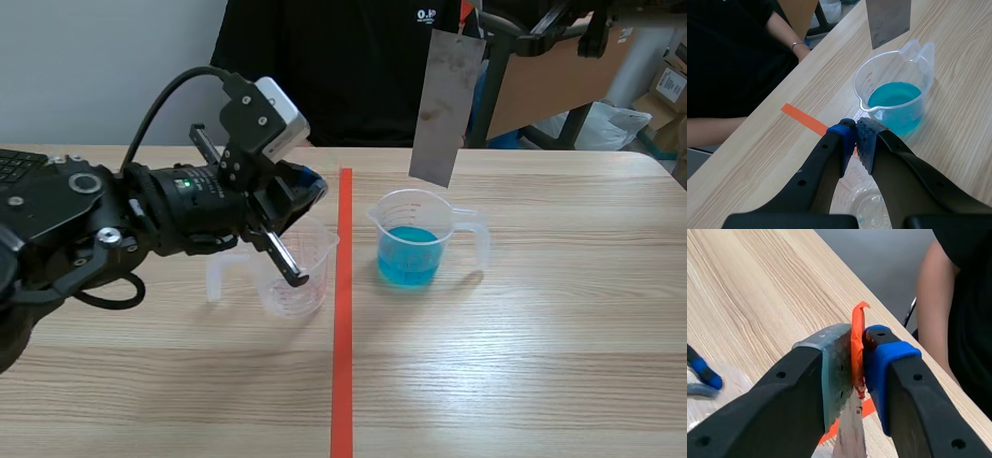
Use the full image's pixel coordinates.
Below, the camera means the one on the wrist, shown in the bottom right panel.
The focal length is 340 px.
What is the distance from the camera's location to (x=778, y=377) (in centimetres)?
9.1

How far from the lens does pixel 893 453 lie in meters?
0.431

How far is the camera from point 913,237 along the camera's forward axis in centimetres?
87.3

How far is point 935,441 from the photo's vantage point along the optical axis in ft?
0.212

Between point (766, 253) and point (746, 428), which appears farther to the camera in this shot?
point (766, 253)

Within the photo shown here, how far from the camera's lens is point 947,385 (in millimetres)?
508

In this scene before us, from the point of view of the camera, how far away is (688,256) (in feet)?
1.941

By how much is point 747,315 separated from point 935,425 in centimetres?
49.5

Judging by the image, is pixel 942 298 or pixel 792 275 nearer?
pixel 792 275

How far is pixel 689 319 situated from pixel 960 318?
19.64 inches

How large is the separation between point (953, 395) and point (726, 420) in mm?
473

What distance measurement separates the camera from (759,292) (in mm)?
568

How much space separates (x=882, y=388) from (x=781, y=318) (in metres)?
0.452

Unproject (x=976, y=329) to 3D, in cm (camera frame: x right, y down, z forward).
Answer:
(27.7, -2.9, 64.6)

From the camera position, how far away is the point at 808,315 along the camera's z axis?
0.553m

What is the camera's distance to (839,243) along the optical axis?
0.922m

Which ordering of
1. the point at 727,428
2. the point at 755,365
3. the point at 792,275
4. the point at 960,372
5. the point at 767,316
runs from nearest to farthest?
the point at 727,428, the point at 755,365, the point at 767,316, the point at 792,275, the point at 960,372

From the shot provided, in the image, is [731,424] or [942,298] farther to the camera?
[942,298]

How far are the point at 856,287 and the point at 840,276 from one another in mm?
37

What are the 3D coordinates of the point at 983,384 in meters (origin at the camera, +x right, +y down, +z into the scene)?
(0.287, 0.083, 0.638)

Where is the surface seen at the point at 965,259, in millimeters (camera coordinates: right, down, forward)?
(259, -173, 654)

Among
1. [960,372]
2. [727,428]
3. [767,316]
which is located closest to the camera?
[727,428]

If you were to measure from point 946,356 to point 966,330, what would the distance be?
70 mm
